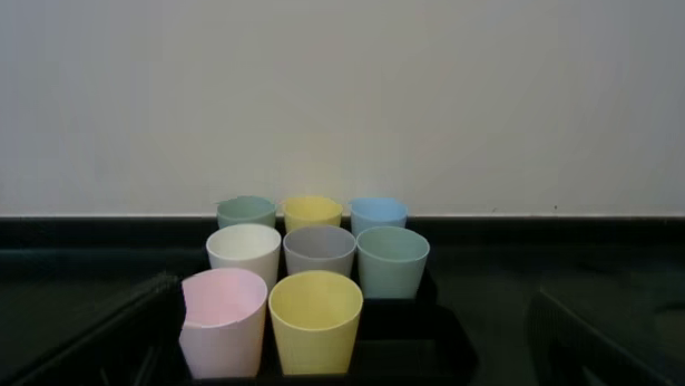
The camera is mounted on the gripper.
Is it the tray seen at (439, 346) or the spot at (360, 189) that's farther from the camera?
the spot at (360, 189)
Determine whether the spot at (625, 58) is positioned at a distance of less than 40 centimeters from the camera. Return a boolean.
false
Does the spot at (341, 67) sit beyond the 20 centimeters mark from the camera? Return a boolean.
true
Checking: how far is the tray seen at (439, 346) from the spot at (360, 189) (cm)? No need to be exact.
23 centimeters
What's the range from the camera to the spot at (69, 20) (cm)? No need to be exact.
42 centimeters
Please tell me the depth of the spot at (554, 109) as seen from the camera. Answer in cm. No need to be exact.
51 centimeters
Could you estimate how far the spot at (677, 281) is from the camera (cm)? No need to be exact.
49 centimeters
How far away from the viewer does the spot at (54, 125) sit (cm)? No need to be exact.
46 centimeters
